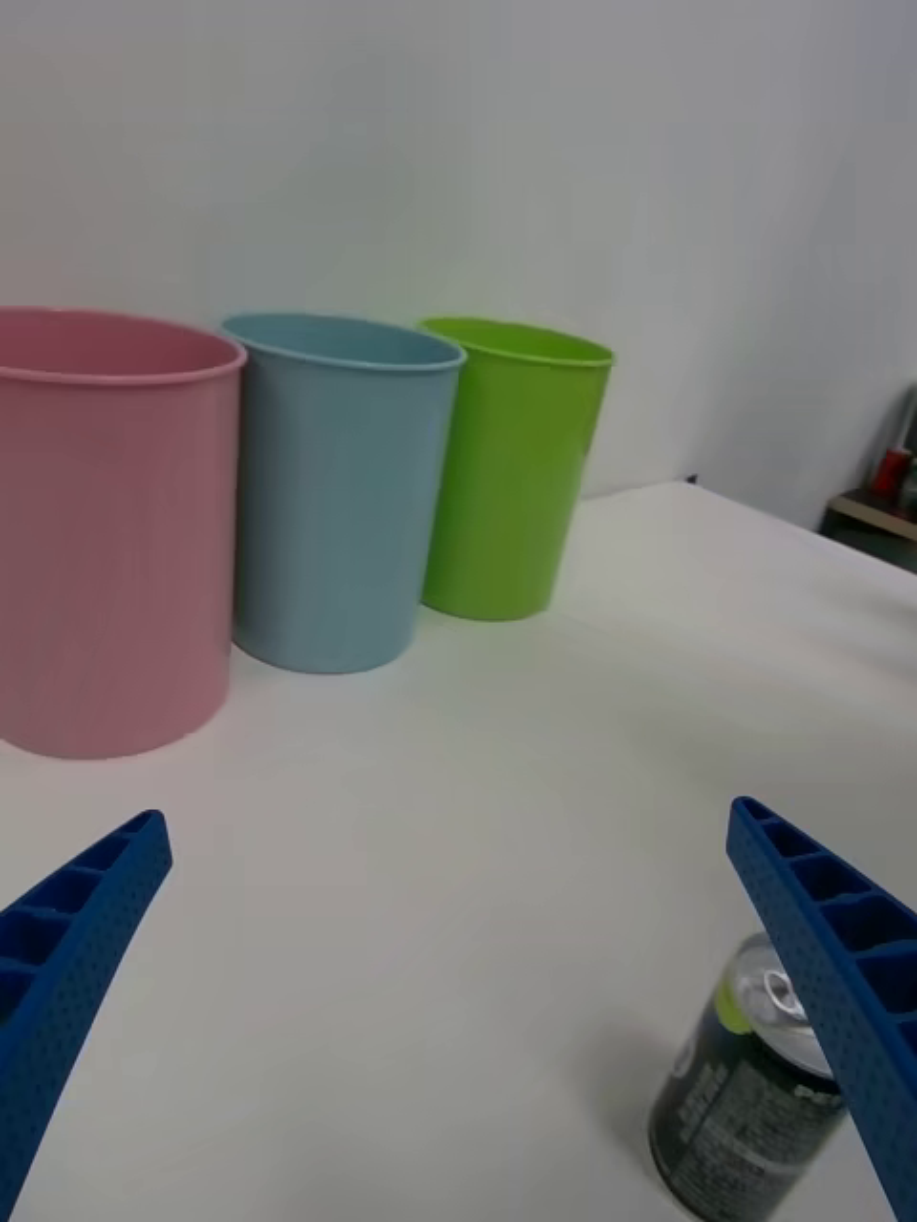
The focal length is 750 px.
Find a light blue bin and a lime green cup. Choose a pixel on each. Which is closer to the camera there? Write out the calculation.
Light blue bin: pixel (344, 485), depth ≈ 47.4 cm
Lime green cup: pixel (507, 461), depth ≈ 57.6 cm
Depths: 47.4 < 57.6
Answer: light blue bin
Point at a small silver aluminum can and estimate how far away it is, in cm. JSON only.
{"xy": [742, 1096], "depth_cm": 24.4}
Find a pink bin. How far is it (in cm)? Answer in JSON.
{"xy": [104, 527], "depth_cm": 37.0}
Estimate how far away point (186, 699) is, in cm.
45.4
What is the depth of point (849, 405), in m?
1.408
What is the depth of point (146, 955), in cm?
33.9
